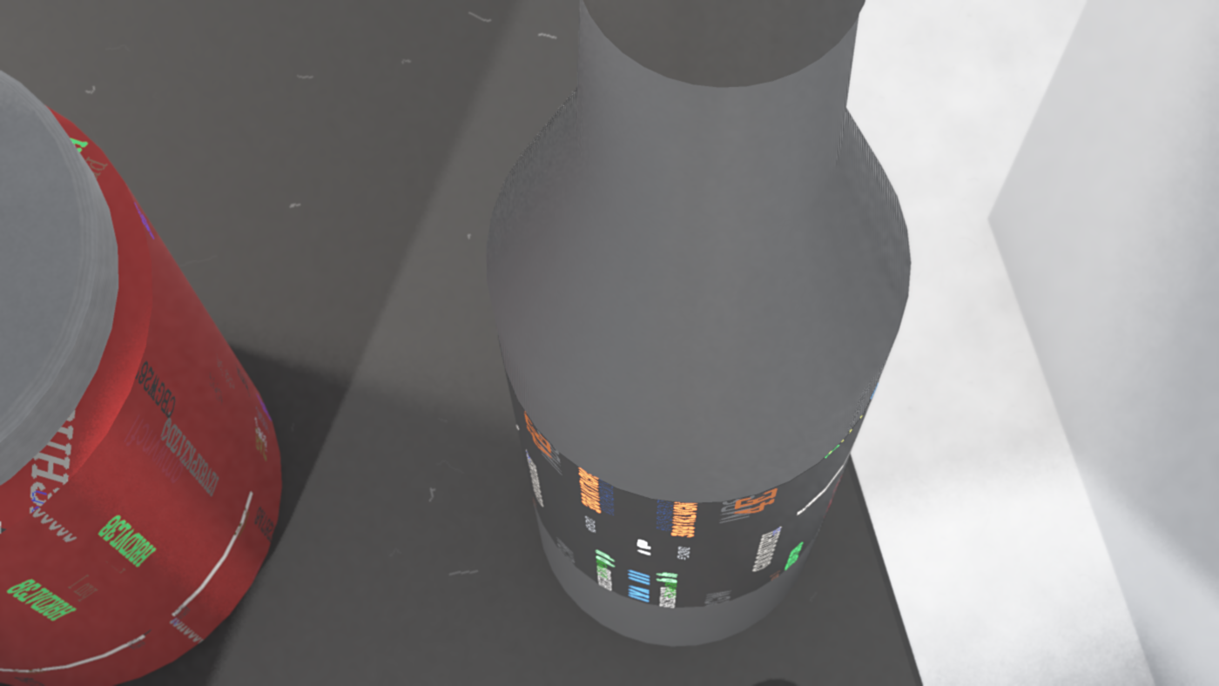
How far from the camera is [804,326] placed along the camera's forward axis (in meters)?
0.219

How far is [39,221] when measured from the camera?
0.838ft

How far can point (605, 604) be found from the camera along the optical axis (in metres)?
0.344

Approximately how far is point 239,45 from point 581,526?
180mm

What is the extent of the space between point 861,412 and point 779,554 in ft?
0.190

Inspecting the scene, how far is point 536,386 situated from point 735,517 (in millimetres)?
46

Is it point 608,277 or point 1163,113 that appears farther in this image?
point 1163,113

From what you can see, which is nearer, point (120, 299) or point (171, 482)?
point (120, 299)

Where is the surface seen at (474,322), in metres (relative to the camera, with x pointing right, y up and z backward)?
(-0.030, 0.005, -0.390)

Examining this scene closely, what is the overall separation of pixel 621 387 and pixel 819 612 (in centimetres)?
15.5

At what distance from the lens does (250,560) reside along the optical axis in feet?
1.172

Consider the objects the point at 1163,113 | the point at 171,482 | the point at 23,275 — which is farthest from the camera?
the point at 1163,113

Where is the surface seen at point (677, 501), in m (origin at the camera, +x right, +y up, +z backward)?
(0.010, -0.023, -0.257)

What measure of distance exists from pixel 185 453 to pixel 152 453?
14 mm

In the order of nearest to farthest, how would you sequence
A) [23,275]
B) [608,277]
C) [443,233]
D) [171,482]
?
[608,277], [23,275], [171,482], [443,233]

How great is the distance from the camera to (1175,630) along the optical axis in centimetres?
110.4

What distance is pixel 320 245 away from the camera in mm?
397

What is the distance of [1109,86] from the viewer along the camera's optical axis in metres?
1.000

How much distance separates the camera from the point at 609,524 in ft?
0.920

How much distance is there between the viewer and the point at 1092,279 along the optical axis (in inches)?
43.39

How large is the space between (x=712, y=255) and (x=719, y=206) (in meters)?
0.012

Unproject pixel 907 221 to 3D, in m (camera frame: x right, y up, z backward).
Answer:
(0.221, 0.090, -1.288)

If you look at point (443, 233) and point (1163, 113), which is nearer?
point (443, 233)
